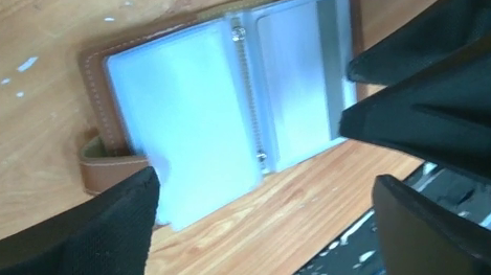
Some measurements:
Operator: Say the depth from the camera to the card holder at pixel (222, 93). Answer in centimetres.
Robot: 22.4 cm
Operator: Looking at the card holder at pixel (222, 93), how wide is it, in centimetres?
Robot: 9.9 cm
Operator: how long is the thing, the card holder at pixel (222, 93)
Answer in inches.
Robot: 5.7 in
